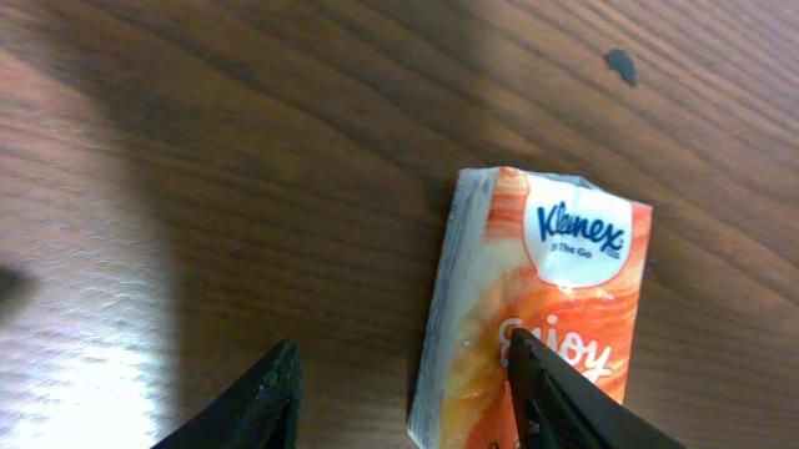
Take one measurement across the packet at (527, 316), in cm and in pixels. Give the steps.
Physical span ≈ 5.4 cm
Edge pixels: (433, 302), (632, 333)
Span in the image = √((632 − 433)² + (333 − 302)²) = 201 px
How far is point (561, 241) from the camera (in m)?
0.099
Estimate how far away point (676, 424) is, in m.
0.146
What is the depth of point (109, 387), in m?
0.090
